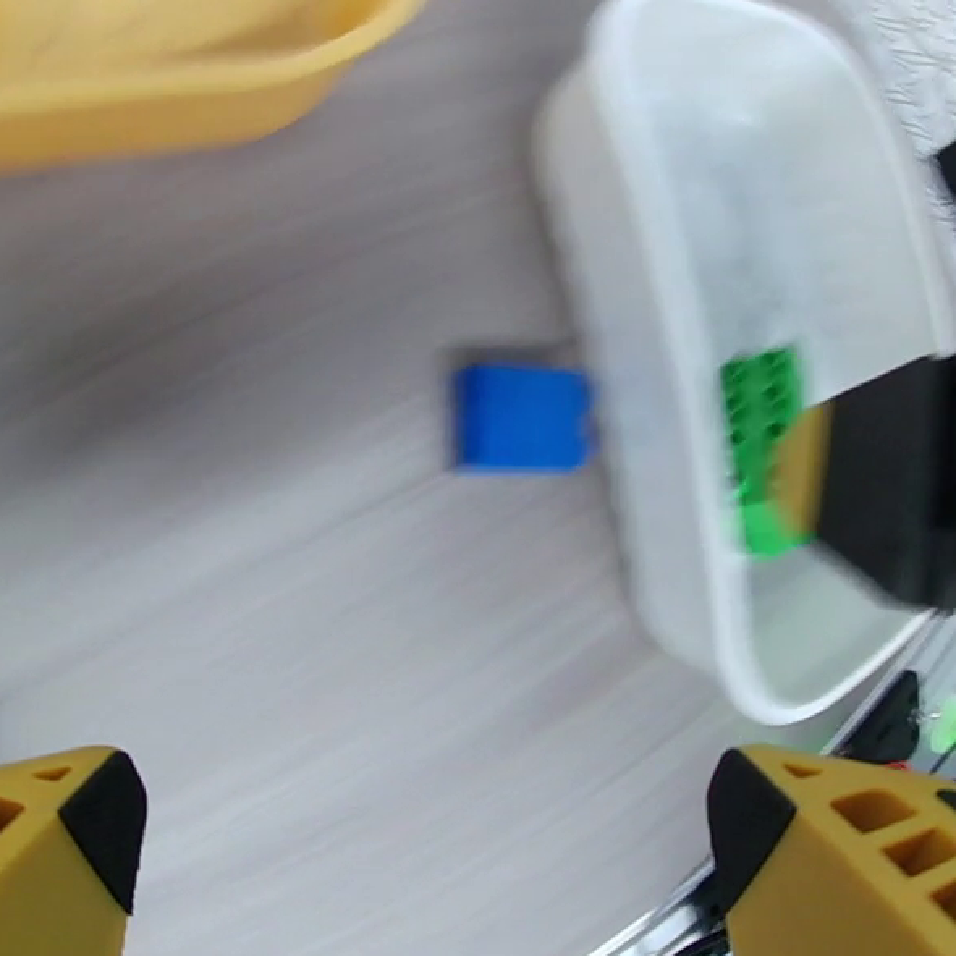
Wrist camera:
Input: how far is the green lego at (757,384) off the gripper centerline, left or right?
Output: Right by 12.4 centimeters.
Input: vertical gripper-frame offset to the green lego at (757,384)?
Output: Up by 1.8 centimeters.
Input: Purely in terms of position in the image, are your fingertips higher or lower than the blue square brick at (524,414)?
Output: Lower.
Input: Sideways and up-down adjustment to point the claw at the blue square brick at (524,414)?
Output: Right by 3.5 centimeters, up by 1.1 centimeters.
